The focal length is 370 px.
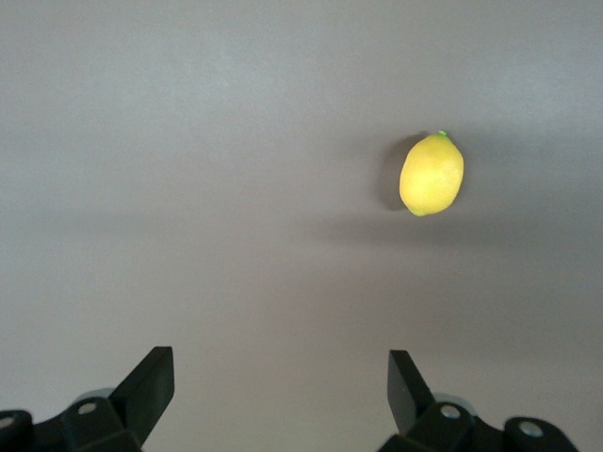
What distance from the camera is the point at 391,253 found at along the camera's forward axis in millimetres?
463

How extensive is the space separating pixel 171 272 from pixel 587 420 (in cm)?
61.9

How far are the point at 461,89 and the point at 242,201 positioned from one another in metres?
0.28

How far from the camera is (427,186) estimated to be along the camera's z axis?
0.38 m

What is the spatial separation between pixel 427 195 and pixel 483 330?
23.1cm

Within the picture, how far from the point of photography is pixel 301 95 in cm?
41.3

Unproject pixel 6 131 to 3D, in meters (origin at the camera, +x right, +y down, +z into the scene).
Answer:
(-0.369, -0.122, 0.448)

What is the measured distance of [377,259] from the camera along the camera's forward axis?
1.530ft

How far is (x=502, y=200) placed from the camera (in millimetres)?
433

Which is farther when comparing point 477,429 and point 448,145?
point 448,145

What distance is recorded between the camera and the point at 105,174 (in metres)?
0.46

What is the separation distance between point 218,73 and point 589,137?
424mm

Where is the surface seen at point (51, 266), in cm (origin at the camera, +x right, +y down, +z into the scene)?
(-35.1, 5.0, 50.1)

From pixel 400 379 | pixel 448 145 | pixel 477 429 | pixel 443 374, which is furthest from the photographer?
pixel 443 374

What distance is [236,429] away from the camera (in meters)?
0.57

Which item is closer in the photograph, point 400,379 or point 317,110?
point 400,379

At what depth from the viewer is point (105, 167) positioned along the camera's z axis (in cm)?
45.4
